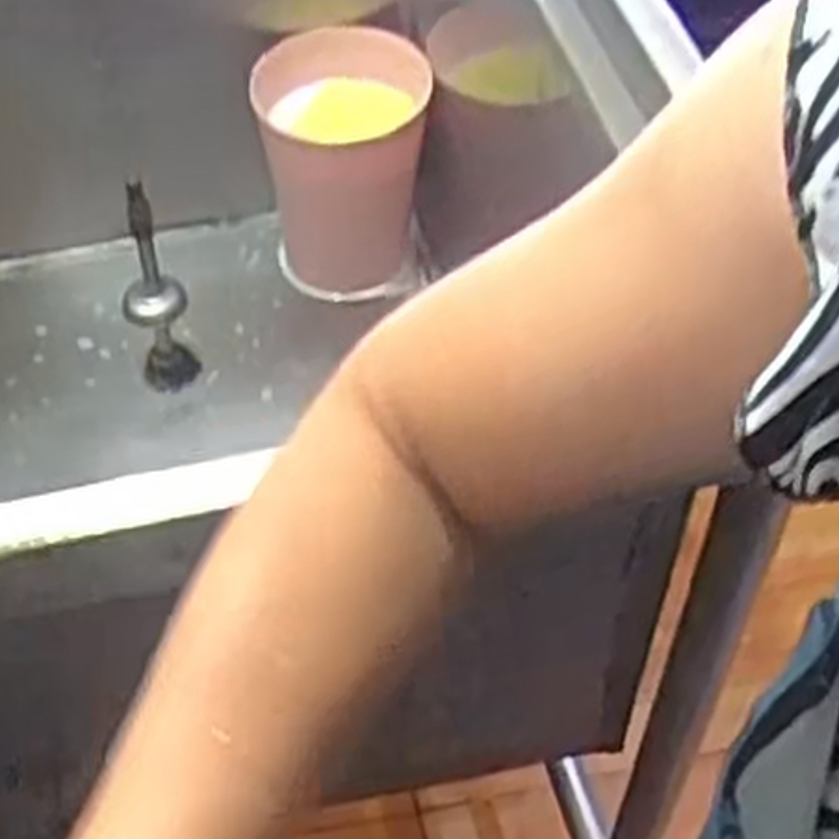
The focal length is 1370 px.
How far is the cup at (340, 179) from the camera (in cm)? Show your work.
Edge pixels: (350, 25), (321, 299)
Actual size ≈ 24.6 cm
Apparent size = √((350 − 321)² + (299 − 25)²) = 276 px
Distance from the camera = focal length × actual size / apparent size = 1370 × 24.6 / 276 = 122.1 cm
